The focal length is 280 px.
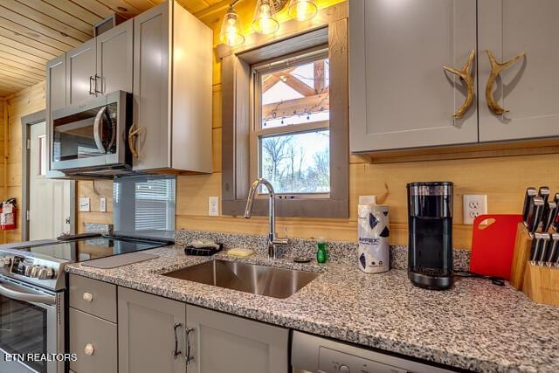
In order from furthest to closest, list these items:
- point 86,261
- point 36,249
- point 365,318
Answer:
point 36,249 > point 86,261 > point 365,318

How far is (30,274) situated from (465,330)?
1875 mm

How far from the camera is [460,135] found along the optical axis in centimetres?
90

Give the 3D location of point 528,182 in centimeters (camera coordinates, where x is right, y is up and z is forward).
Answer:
(92, 2, 103)

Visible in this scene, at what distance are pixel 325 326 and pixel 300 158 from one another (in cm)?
107

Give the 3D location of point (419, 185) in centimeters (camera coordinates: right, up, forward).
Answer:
(50, 0, 101)

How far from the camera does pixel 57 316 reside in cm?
133

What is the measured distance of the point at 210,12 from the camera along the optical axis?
1816mm

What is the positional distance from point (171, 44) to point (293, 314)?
148 cm

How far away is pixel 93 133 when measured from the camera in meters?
1.69

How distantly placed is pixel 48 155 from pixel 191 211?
45.9 inches

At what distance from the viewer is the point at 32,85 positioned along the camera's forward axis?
308 cm

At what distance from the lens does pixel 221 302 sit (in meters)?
0.88

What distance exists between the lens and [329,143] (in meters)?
1.41

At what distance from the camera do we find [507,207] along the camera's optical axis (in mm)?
1063

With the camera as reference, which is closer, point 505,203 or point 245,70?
point 505,203

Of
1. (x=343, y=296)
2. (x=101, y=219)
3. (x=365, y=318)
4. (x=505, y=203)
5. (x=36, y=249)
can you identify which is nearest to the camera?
(x=365, y=318)

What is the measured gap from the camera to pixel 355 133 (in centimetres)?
106

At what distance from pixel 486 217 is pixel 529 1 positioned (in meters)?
0.70

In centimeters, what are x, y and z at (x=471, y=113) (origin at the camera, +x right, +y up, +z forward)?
(60, 23, 88)

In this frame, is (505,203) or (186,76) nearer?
(505,203)

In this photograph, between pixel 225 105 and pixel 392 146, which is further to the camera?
pixel 225 105

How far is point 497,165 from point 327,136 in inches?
30.0
